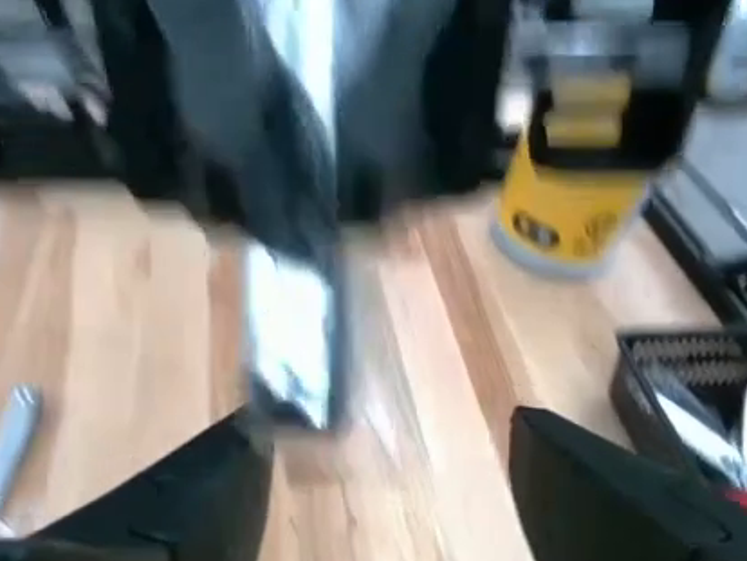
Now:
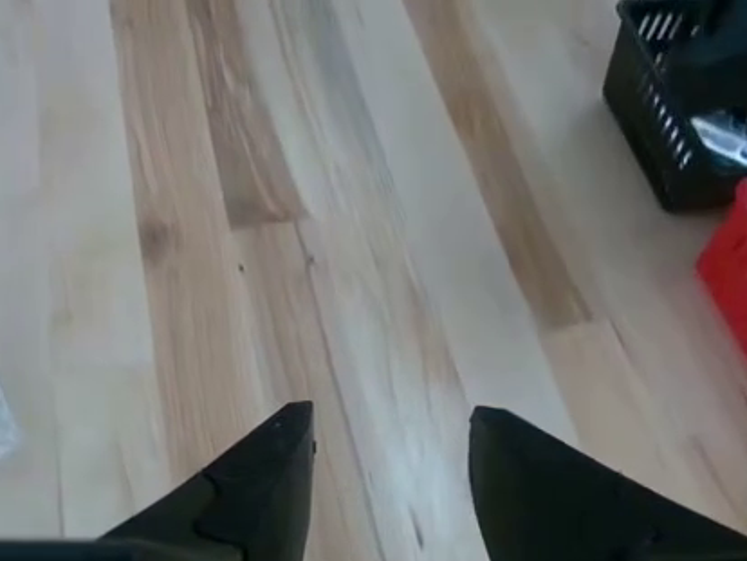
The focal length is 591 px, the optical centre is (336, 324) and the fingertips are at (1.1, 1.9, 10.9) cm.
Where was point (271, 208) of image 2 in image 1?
[324, 475]
